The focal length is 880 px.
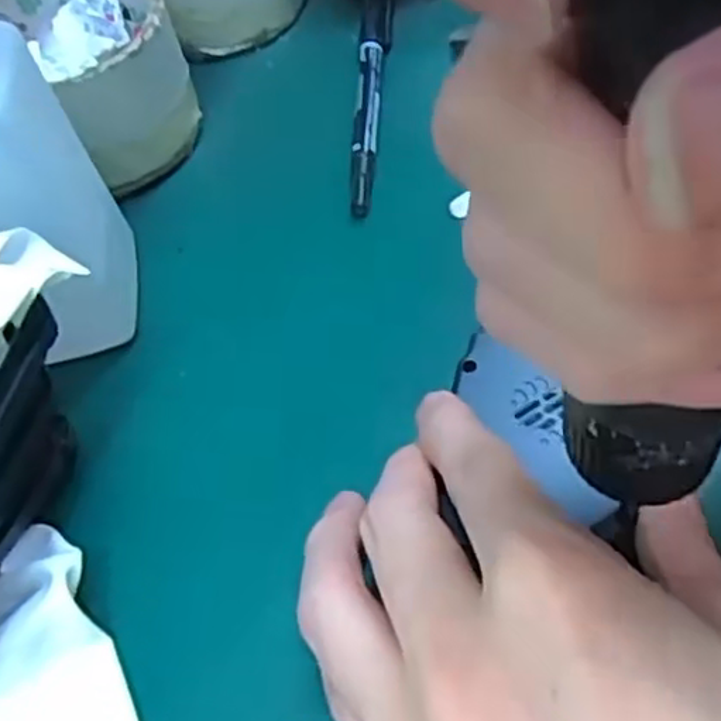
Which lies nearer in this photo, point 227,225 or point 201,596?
point 201,596

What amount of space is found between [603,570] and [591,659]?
1.7 centimetres

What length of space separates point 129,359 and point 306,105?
0.450 feet

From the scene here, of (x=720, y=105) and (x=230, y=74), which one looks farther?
(x=230, y=74)

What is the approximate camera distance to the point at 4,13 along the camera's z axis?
0.348 meters

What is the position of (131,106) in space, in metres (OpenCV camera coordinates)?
(-0.083, -0.093, 0.319)

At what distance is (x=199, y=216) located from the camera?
13.45 inches

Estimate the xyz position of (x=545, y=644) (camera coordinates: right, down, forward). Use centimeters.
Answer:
(3.4, 5.1, 16.5)

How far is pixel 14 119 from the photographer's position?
24.2 centimetres

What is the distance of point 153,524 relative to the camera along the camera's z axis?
10.74 inches

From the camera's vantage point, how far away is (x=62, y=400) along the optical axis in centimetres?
30.0

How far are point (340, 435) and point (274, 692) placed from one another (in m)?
0.077

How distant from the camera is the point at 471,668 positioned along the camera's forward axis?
17.4 cm

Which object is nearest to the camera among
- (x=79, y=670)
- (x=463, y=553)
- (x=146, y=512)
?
(x=463, y=553)

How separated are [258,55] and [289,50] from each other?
1.4 cm

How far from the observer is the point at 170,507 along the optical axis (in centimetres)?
27.6

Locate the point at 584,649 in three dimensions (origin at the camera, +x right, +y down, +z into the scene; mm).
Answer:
(41, 52, 164)

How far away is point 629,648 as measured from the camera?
164 mm

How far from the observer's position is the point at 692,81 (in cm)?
8.0

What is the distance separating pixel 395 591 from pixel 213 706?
74 millimetres

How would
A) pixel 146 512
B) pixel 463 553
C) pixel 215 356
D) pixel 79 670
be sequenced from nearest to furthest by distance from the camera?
1. pixel 463 553
2. pixel 79 670
3. pixel 146 512
4. pixel 215 356

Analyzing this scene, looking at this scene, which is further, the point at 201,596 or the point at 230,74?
the point at 230,74

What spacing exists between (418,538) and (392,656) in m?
0.026
